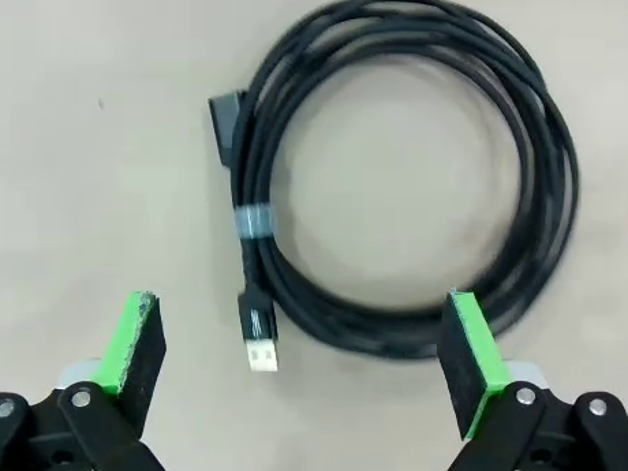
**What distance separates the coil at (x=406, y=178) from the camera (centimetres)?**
Around 20.8 cm.

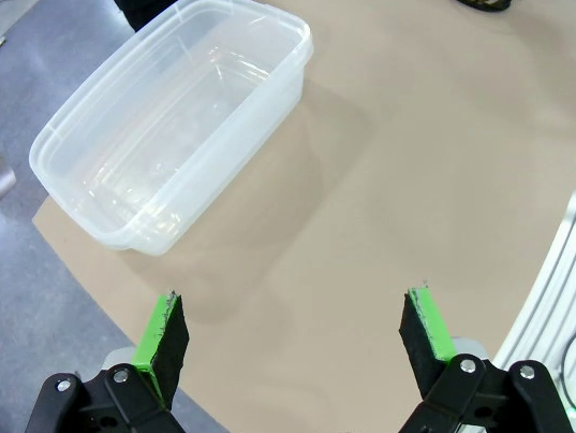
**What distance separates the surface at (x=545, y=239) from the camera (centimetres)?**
Around 40.7 cm.

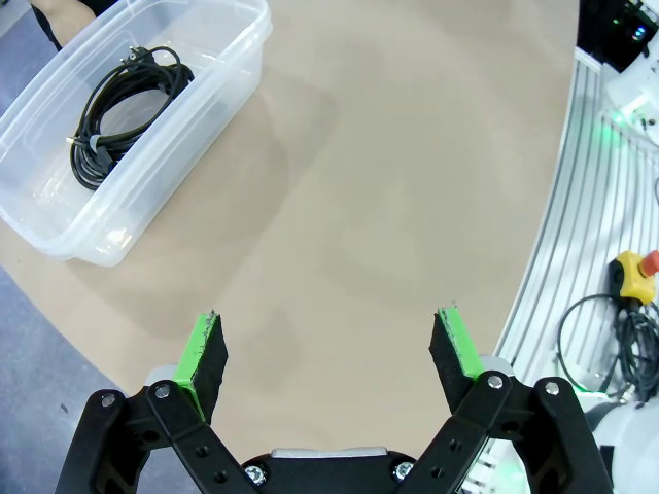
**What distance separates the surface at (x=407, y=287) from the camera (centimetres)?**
Around 35.9 cm.

